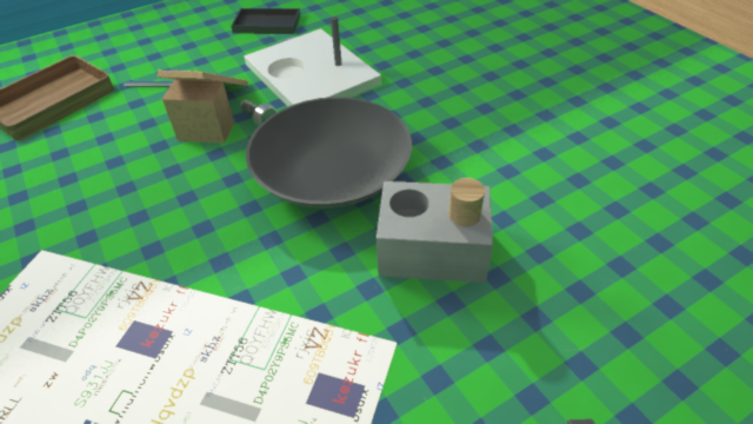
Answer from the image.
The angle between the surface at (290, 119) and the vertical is 35°.
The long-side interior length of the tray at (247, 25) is 7 cm.
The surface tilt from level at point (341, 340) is 0°.
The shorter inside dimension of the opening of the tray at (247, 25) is 4 cm.
